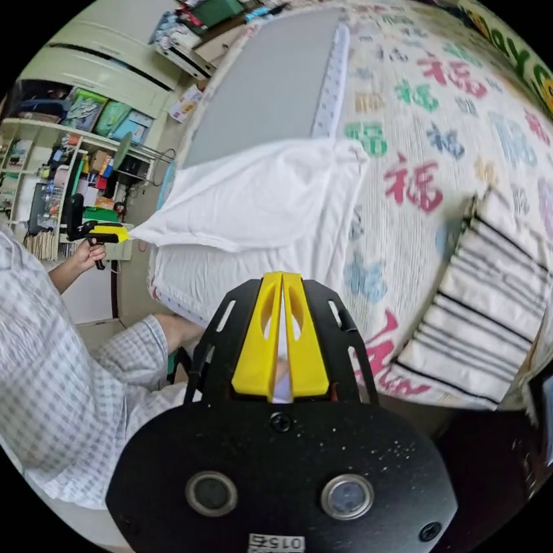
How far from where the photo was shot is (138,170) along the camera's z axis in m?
1.613

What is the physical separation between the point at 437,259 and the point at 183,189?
748 mm

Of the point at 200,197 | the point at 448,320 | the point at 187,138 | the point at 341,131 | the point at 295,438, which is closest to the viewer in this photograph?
the point at 295,438

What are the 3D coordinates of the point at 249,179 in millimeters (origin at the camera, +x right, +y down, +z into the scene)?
(-71, -248, 443)

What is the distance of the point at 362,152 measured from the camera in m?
0.342

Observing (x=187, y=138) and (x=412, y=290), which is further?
(x=187, y=138)

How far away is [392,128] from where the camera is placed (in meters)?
0.301

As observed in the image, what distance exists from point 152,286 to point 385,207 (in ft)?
2.754

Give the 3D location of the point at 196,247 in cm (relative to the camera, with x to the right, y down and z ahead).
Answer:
(-23.7, -8.5, 52.6)

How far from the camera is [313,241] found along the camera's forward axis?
39.6 centimetres

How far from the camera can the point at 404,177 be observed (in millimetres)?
302

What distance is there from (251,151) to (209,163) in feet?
0.561

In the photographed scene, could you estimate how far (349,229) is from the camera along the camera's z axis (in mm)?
359

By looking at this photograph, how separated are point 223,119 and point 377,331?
813 millimetres

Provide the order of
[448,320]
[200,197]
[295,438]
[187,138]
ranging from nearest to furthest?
[295,438] → [448,320] → [200,197] → [187,138]

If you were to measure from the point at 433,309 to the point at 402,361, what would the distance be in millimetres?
123

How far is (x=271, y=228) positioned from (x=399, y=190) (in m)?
0.282

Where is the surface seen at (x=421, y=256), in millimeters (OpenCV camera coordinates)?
(280, -41, 298)

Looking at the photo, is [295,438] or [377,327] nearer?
[295,438]

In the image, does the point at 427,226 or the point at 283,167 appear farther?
the point at 283,167

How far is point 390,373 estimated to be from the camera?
32.8 centimetres

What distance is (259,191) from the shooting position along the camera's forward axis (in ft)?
1.396

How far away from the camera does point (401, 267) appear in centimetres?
31.8
